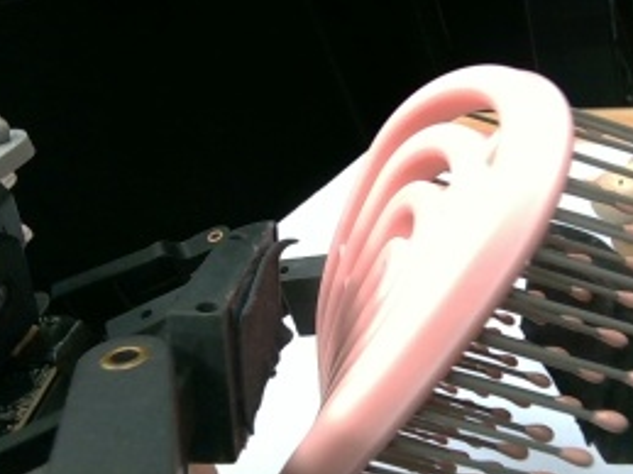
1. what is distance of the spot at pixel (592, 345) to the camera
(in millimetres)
The depth is 73 mm.
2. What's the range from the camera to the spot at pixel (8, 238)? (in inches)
4.9 in.
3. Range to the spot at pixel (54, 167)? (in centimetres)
About 107.8 cm.
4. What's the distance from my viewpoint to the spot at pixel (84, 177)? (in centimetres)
Around 111.4 cm.
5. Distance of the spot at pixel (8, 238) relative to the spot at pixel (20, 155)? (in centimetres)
~1.9 cm
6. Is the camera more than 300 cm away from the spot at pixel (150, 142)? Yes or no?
no
